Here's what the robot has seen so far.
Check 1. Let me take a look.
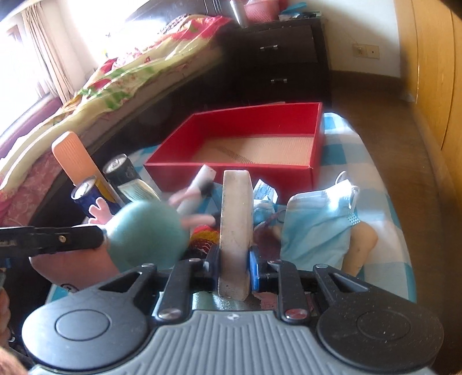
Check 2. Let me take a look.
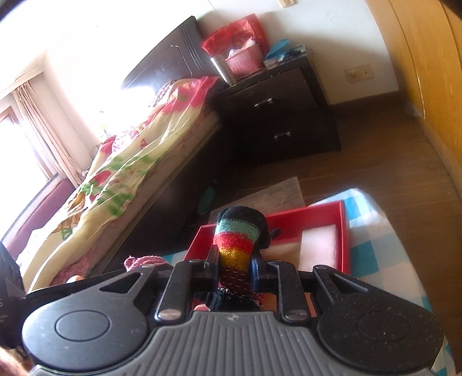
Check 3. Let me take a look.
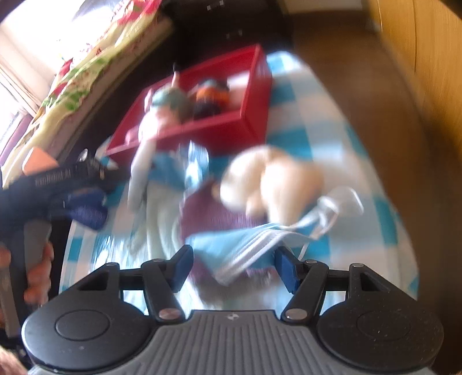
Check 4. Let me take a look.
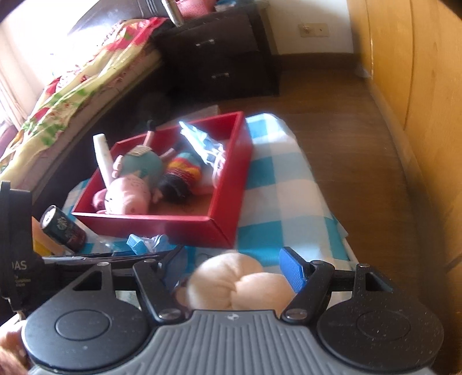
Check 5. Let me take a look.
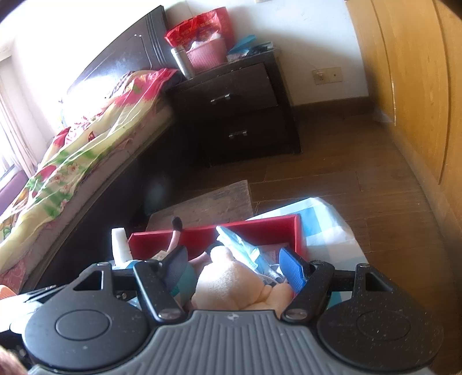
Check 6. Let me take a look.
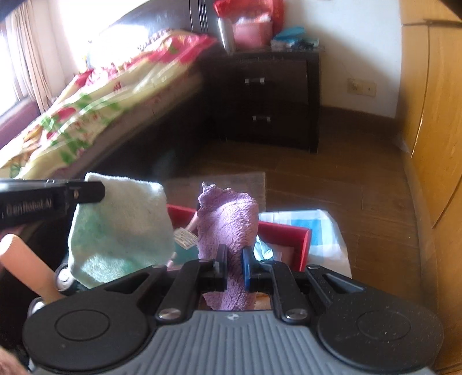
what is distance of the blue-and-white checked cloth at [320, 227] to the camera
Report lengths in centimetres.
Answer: 34.8cm.
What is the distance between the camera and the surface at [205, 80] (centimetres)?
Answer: 92.3cm.
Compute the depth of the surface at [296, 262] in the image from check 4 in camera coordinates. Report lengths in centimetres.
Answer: 10.4cm.
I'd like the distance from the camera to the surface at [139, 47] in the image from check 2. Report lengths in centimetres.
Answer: 127.8cm.
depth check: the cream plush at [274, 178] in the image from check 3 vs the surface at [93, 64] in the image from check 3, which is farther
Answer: The surface at [93, 64] in the image from check 3.
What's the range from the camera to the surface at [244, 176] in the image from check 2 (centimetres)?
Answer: 122.7cm.
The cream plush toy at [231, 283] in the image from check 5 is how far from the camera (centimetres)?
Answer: 17.7cm.
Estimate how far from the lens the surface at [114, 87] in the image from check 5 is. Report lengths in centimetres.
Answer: 110.5cm.
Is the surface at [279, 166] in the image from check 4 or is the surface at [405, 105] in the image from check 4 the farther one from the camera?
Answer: The surface at [405, 105] in the image from check 4.
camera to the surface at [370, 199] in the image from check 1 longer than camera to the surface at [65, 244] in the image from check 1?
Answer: Yep.
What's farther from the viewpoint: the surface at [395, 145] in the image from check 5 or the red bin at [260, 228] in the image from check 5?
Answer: The surface at [395, 145] in the image from check 5.
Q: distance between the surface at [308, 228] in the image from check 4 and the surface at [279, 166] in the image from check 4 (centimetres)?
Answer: 10.6cm.
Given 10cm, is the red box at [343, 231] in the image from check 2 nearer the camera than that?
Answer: Nope.
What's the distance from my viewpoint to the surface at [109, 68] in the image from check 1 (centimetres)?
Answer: 124.5cm.
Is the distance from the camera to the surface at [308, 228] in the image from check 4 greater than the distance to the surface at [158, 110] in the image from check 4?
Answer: Nope.
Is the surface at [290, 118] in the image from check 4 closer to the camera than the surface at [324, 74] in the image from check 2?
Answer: Yep.
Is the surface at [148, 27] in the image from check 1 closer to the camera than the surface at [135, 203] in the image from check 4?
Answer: Nope.
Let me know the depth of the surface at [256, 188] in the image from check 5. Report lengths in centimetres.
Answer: 87.2cm.
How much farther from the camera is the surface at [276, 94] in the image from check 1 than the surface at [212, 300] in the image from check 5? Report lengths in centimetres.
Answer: 88.0cm.
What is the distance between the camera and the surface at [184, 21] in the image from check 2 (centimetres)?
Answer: 98.4cm.
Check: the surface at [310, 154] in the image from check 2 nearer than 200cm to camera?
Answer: Yep.
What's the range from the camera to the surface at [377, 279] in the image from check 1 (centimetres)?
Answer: 18.3cm.
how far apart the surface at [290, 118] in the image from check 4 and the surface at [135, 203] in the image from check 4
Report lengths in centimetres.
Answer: 74.1cm.
